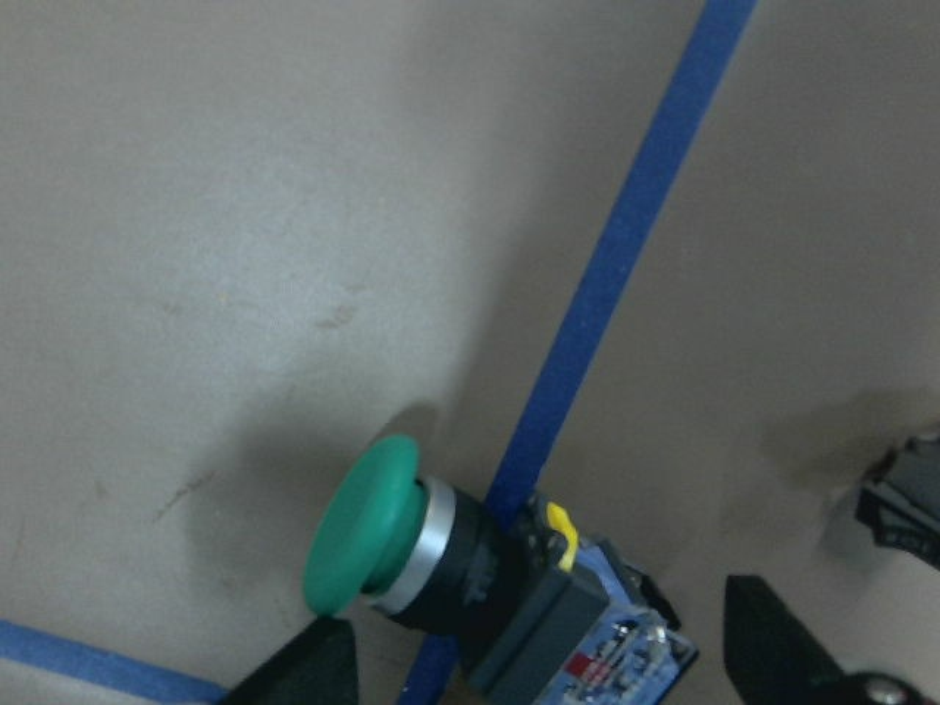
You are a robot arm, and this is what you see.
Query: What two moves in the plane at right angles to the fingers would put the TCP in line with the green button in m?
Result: Left by 0.031 m / up by 0.029 m.
